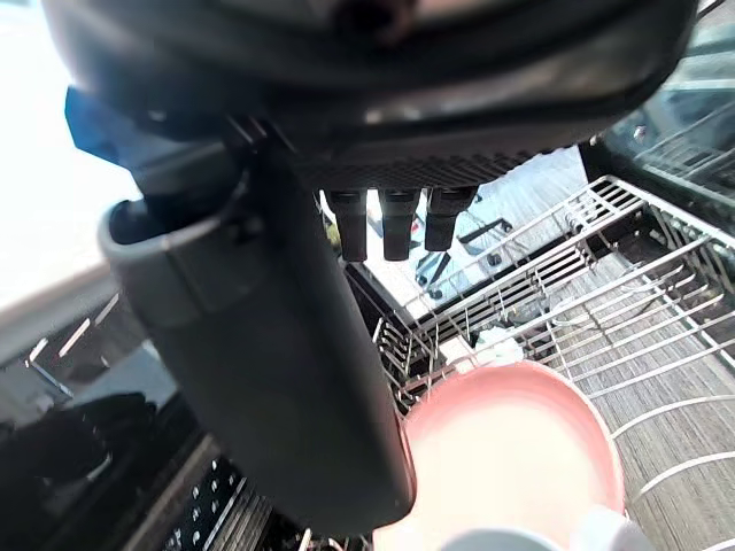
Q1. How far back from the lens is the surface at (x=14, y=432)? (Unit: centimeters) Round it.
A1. Maybe 17 centimeters.

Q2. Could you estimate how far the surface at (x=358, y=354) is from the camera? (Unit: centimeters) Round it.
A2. Looks like 7 centimeters.

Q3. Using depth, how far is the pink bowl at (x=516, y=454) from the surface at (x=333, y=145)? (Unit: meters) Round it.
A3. The distance is about 0.31 meters.

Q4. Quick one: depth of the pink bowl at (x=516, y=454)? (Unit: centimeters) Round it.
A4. The camera is 29 centimeters from the pink bowl at (x=516, y=454).

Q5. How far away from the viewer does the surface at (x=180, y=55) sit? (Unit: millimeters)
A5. About 41 millimeters from the camera.

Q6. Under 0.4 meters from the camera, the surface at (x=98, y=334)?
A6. Yes

